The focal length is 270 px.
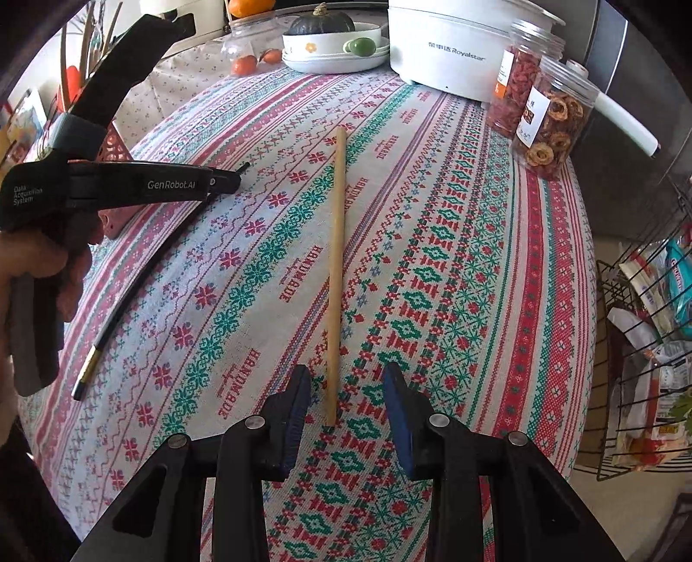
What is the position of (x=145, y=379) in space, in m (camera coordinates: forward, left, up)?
(0.126, 0.126, -0.047)

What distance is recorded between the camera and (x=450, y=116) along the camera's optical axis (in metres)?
0.23

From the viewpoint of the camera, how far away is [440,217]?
16.5 cm

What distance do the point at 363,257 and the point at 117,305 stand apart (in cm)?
18.2

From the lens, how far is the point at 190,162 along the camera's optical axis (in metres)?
0.21

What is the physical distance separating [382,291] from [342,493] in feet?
0.35

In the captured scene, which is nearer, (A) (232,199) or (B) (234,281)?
(B) (234,281)

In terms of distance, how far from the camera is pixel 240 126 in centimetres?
23.4

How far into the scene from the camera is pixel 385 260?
0.15m

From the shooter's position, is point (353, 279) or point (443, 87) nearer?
point (353, 279)

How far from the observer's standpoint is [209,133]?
23.4 centimetres

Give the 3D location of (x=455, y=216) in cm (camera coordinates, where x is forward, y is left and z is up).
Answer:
(16.5, -7.4, 6.0)

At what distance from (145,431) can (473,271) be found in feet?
0.73

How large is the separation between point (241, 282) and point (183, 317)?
0.145 ft

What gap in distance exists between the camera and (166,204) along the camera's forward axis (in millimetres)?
188

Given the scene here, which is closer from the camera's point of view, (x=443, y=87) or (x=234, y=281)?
(x=234, y=281)

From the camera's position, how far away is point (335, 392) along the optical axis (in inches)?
4.82

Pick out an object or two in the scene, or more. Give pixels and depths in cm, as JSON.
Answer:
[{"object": "pale wooden chopstick", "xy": [336, 267], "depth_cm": 15.0}]
